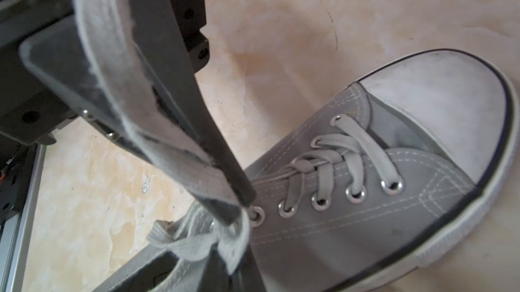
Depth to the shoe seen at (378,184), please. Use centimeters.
11 cm

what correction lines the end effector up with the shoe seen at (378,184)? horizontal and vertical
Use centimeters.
Right: 7 cm; up: 1 cm

